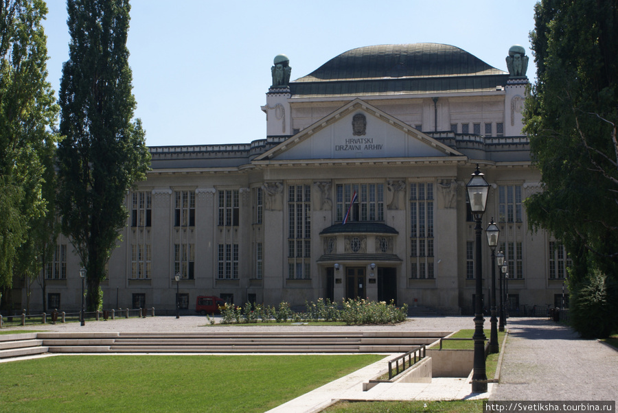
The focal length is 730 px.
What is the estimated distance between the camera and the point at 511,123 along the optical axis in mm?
61625

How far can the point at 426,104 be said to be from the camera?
63.1 metres

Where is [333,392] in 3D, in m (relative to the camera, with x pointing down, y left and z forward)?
(4.37, -0.57, 17.20)

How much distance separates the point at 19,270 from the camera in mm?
48812

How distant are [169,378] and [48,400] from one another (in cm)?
432

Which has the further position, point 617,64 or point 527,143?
point 527,143

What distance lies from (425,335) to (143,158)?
29.3 meters

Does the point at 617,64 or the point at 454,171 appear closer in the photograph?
the point at 617,64

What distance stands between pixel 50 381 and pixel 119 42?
34.2 metres

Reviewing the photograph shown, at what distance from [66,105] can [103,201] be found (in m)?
7.04

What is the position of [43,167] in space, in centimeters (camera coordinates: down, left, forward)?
(-208, 1421, 3931)

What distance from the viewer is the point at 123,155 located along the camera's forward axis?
5091 cm

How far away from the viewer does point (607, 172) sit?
3416 cm

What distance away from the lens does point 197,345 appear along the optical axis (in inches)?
1231

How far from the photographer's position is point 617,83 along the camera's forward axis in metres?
35.2

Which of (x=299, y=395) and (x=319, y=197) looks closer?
(x=299, y=395)

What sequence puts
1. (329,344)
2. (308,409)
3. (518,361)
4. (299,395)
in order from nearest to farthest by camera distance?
(308,409)
(299,395)
(518,361)
(329,344)

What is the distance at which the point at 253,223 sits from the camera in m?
59.8

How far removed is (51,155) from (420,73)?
33.9 m

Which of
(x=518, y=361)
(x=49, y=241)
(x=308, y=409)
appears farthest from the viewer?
(x=49, y=241)

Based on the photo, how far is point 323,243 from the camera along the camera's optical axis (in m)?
56.0

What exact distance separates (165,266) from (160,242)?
2.06m

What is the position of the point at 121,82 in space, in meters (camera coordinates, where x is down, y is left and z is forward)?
(-8.61, 13.05, 51.00)
